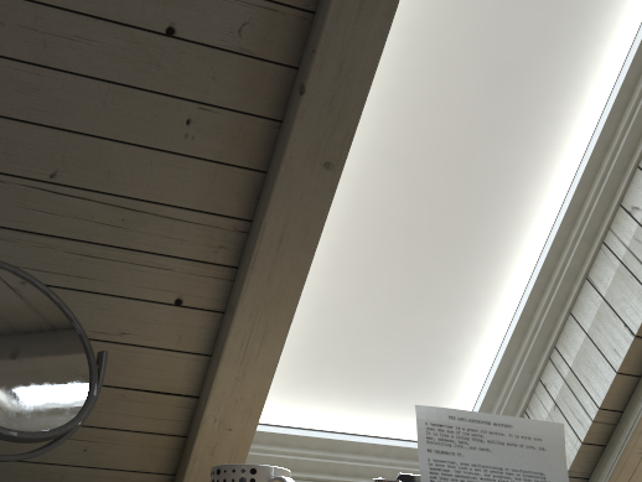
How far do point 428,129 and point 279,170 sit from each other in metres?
0.40

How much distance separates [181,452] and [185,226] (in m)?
0.32

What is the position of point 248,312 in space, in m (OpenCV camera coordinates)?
(-0.08, 0.08, 1.26)

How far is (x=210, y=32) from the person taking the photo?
114cm

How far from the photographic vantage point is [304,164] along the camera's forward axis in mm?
1186

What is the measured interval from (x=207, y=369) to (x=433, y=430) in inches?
12.3

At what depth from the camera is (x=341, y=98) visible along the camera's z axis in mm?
1160

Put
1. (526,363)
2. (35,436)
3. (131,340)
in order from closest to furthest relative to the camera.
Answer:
(35,436)
(131,340)
(526,363)

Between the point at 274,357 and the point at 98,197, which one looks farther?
the point at 274,357

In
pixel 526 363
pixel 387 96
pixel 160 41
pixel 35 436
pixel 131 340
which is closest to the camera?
pixel 35 436

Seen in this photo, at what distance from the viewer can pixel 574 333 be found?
1.60 m

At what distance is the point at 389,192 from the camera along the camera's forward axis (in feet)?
5.13

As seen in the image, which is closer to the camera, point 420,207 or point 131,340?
point 131,340

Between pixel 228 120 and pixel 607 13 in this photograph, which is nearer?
pixel 228 120

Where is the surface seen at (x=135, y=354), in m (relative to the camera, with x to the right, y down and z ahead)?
(-0.22, 0.14, 1.30)

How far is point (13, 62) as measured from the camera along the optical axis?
1116mm

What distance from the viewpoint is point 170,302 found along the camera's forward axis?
128 cm

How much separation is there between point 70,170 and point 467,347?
77cm

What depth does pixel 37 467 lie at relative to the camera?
134cm

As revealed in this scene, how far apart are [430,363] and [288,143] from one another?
66cm

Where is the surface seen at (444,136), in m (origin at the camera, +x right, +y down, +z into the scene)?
(0.17, -0.15, 1.54)

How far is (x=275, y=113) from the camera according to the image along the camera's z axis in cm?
120

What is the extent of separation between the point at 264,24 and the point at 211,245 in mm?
261
